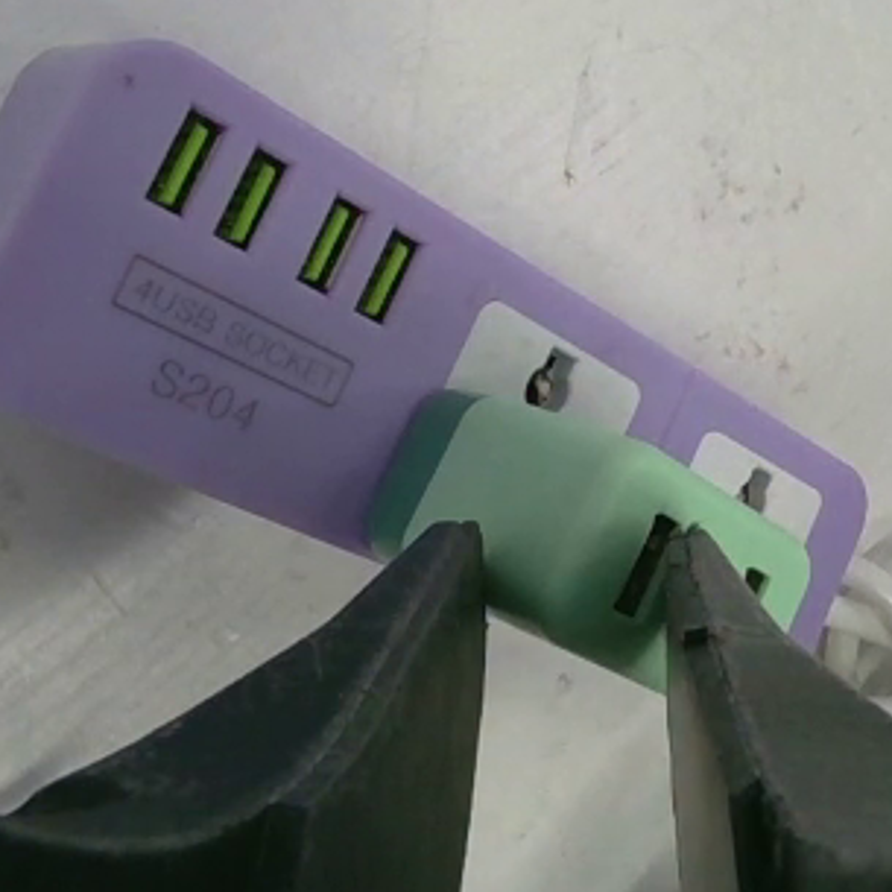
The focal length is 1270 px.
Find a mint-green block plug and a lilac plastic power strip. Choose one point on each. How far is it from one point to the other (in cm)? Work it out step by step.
Mint-green block plug: at (580, 522), depth ≈ 14.8 cm
Lilac plastic power strip: at (229, 314), depth ≈ 15.8 cm
Offset in the image plane ≈ 5.1 cm
Depth offset = 15.8 - 14.8 = 1.0 cm
Straight-line distance = √(offset in the image plane² + depth offset²) = √(5.1² + 1.0²) = 5.2 cm
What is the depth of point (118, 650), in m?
0.189
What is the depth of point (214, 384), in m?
0.158
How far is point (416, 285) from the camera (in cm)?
17.4
